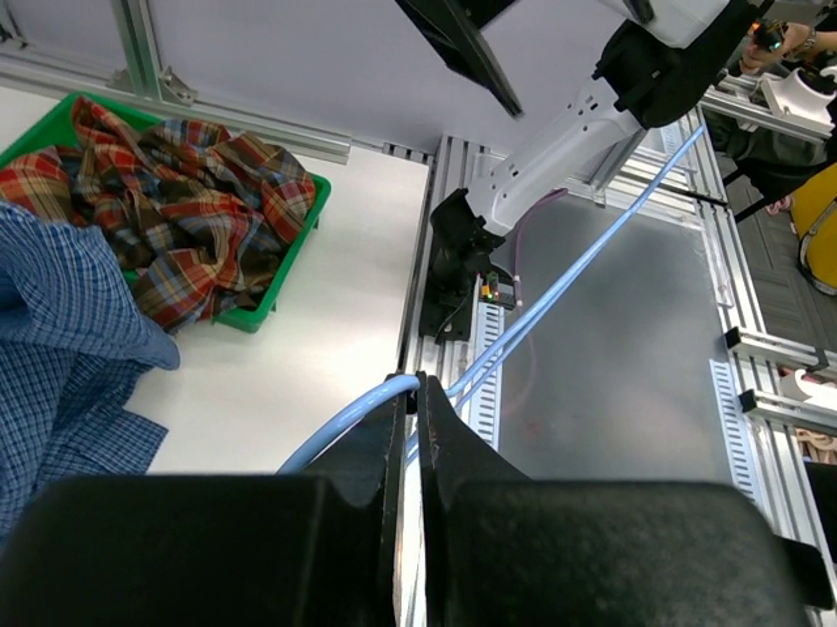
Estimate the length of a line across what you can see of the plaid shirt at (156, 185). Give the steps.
True size ≈ 30.8 cm
Edges: (71, 117), (273, 278)
Size in pixels = √((273 - 71)² + (278 - 117)²) = 258 px
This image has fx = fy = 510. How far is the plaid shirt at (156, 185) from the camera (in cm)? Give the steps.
Distance from the camera = focal length × true size / size in pixels = 510 × 30.8 / 258 = 60.9 cm
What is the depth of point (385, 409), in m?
0.110
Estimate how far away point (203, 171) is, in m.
0.599
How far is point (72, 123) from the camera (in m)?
0.603
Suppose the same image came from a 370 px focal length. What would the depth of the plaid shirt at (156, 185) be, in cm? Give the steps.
Distance from the camera = focal length × true size / size in pixels = 370 × 30.8 / 258 = 44.2 cm
